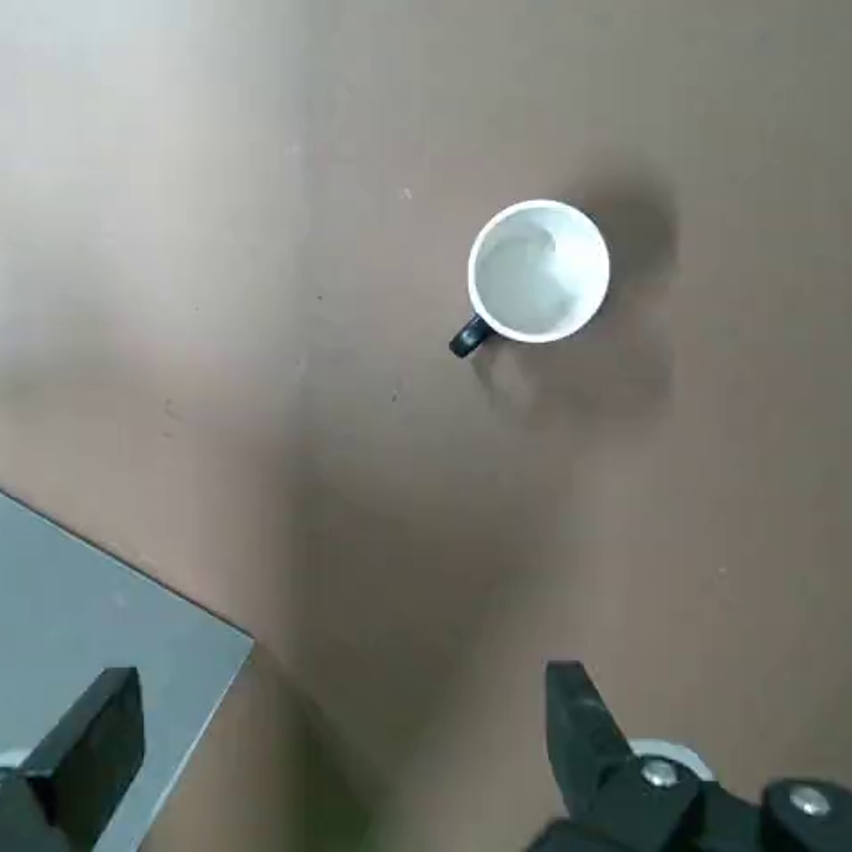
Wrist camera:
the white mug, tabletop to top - 2.9 inches
